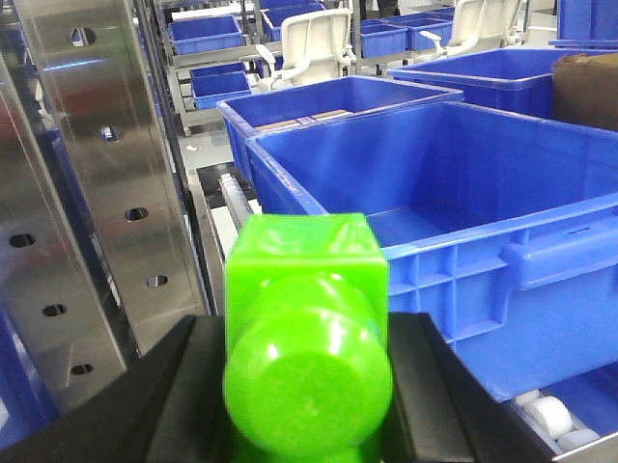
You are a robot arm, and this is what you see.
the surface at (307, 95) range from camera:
109.6 cm
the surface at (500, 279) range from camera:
31.0 cm
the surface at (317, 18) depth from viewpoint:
237.5 cm
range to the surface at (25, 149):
24.3 cm
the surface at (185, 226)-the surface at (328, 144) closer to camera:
The surface at (185, 226)
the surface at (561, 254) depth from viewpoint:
30.4 cm
